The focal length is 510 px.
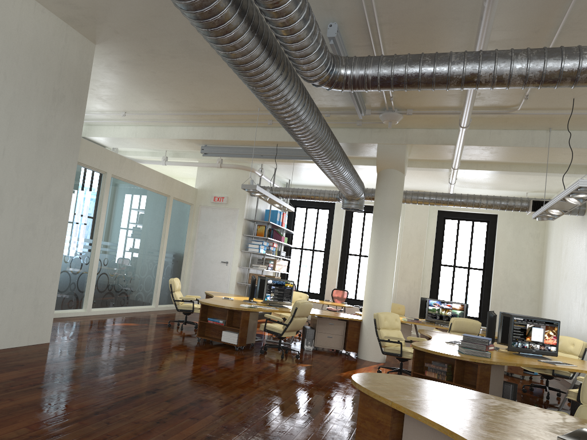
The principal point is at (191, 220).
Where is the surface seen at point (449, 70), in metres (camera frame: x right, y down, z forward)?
(2.36, -1.37, 4.66)

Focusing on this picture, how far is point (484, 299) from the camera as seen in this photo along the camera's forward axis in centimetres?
1485

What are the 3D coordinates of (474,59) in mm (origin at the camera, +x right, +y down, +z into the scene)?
(2553, -1450, 4586)

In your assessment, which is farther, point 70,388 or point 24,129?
point 24,129

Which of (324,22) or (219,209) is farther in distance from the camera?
(219,209)

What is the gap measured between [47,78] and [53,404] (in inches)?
166

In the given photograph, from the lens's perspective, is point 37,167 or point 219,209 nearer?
point 37,167

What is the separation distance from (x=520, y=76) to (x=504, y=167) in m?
7.83

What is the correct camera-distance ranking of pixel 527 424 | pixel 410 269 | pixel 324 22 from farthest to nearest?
pixel 410 269 → pixel 324 22 → pixel 527 424

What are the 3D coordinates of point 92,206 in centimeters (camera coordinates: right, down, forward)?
(-206, -28, 1055)

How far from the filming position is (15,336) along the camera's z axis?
6.67m

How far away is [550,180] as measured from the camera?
12.0m

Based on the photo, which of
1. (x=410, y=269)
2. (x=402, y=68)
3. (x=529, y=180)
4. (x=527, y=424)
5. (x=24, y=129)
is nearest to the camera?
(x=527, y=424)

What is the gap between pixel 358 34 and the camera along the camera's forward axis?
244 inches

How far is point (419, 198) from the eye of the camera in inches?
470

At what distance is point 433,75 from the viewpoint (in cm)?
474

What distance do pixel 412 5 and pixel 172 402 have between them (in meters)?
4.85

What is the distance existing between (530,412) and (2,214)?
5606 millimetres

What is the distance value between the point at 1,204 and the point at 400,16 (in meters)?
5.14

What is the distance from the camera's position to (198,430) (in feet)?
14.4

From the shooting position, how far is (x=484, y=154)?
31.3 feet

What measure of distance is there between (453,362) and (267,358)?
2829 mm

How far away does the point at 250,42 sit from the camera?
14.7 ft
